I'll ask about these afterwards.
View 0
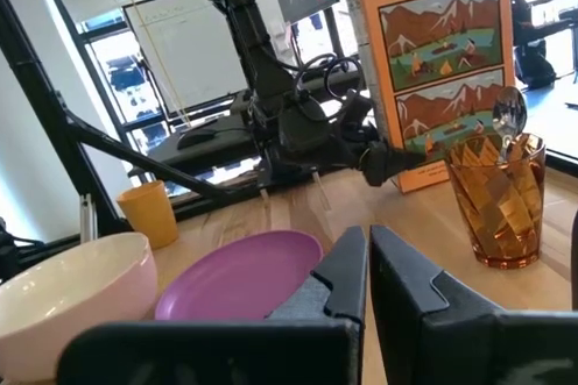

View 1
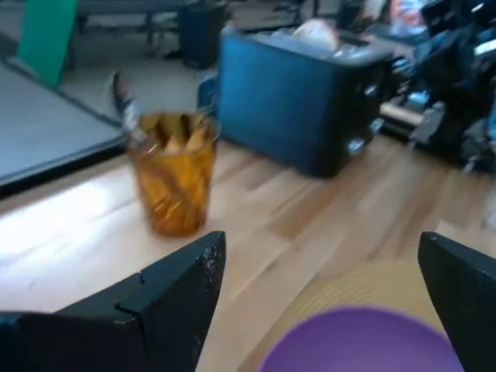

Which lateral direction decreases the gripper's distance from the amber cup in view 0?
right
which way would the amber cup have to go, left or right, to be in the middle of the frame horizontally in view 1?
right
